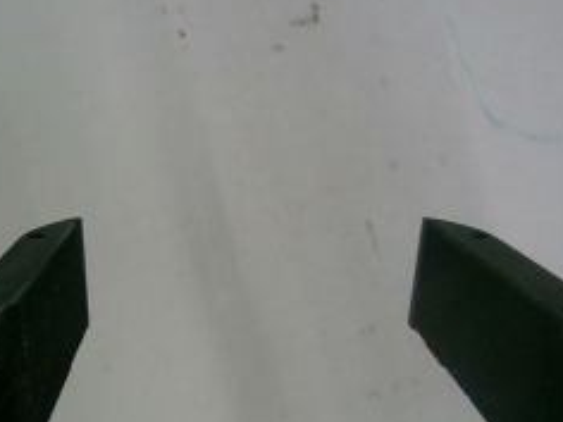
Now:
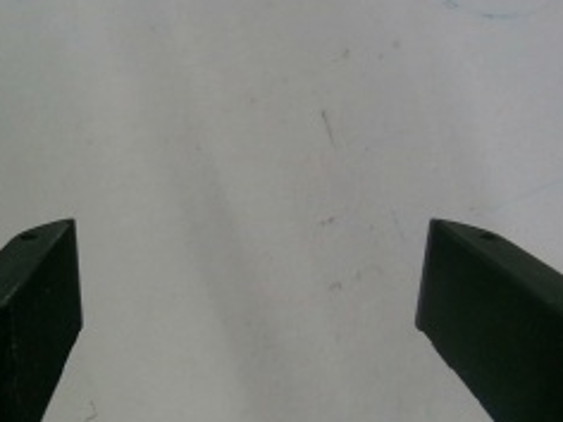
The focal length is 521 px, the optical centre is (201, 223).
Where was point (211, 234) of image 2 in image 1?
[255, 334]
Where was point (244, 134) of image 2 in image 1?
[292, 239]
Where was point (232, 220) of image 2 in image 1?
[276, 321]
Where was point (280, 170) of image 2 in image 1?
[325, 275]
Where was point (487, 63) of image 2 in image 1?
[529, 181]
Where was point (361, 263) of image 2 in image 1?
[400, 369]
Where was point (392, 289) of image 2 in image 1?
[429, 396]
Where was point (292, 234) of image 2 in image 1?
[333, 338]
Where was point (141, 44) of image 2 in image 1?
[198, 147]
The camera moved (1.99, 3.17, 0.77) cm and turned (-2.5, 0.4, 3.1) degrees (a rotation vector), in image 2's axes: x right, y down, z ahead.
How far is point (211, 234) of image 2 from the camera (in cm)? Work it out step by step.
Same point in image 1: (255, 334)
Lens distortion: small
Without the rotation = (255, 334) rotated by (2.5, -0.4, -3.1) degrees = (256, 307)
Shift in y = 307 - 234 = 73 px
Pixels from centre = 307 - 223 = 84 px
Depth = (focal length * move down - pixels from centre * move ahead) / shift = (521 * 3.17 - 84 * 0.77) / 73 = (1651.57 - 64.68) / 73 = 1586.89 / 73 = 21.7 cm
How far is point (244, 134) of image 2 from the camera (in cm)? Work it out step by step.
Same point in image 1: (292, 239)
Lens distortion: small
Without the rotation = (292, 239) rotated by (2.5, -0.4, -3.1) degrees = (288, 211)
Shift in y = 211 - 134 = 77 px
Pixels from centre = 211 - 223 = -12 px
Depth = (focal length * move down - pixels from centre * move ahead) / shift = (521 * 3.17 - (-12) * 0.77) / 77 = (1651.57 - (-9.24)) / 77 = 1660.81 / 77 = 21.6 cm
